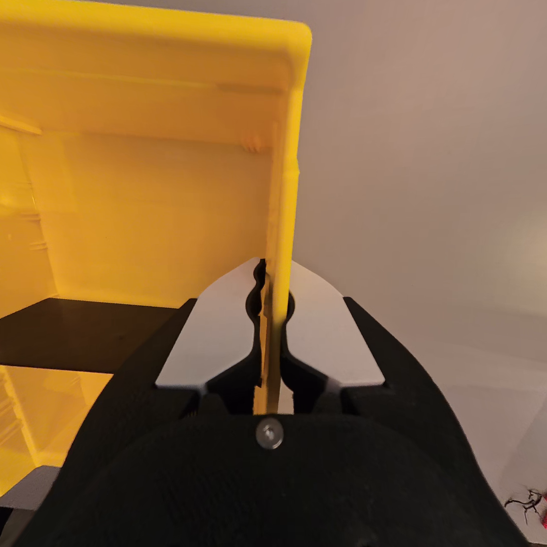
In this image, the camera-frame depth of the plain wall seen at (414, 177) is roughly 16 centimetres.
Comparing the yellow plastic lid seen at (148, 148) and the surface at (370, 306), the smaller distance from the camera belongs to the yellow plastic lid seen at (148, 148).
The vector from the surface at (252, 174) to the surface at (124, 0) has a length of 12 centimetres.
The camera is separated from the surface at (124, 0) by 14 centimetres.
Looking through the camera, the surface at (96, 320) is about 17 centimetres away.
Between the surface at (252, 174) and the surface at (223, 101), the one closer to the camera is the surface at (223, 101).
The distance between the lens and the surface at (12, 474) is 18 centimetres.
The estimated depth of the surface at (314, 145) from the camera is 16 centimetres.
